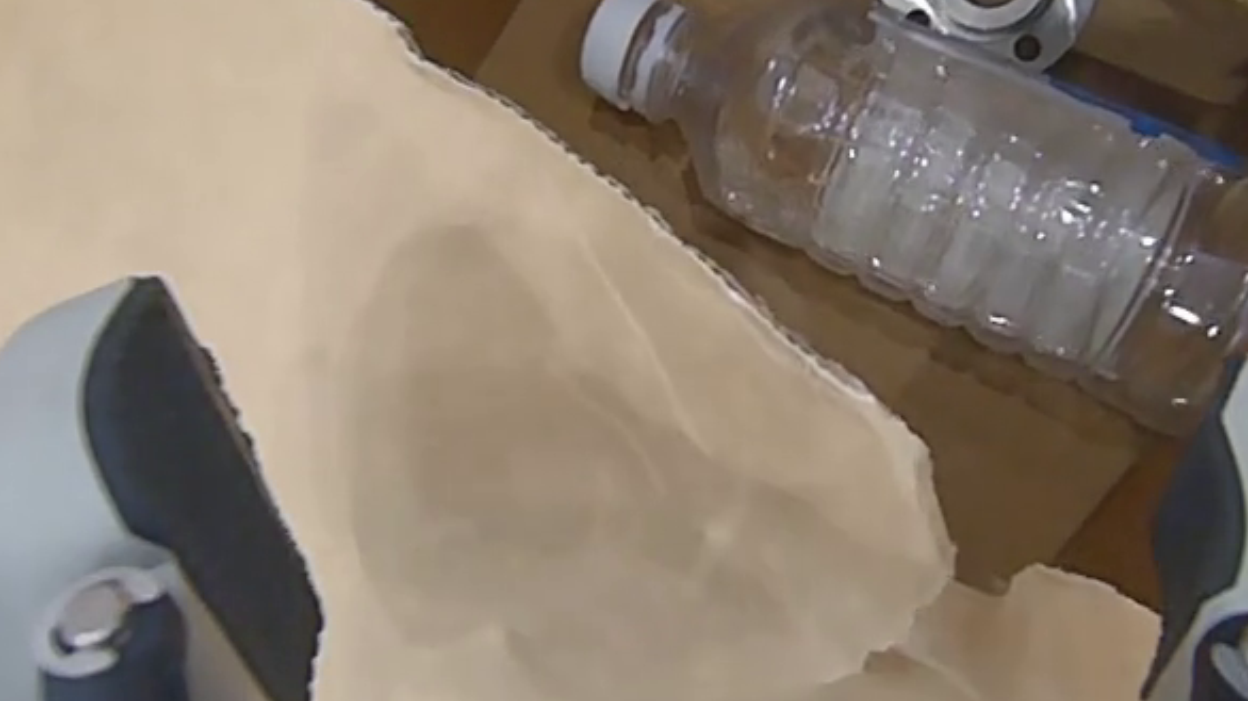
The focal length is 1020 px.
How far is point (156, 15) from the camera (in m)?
0.14
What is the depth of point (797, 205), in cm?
25.3
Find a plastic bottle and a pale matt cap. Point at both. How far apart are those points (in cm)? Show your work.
Plastic bottle: at (1061, 246), depth ≈ 23.8 cm
Pale matt cap: at (627, 3), depth ≈ 25.5 cm
Offset in the image plane ≈ 12.0 cm
Depth offset = 25.5 − 23.8 = 1.7 cm
Straight-line distance = √(offset in the image plane² + depth offset²) = √(12.0² + 1.7²) = 12.1 cm
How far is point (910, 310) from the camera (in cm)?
28.4
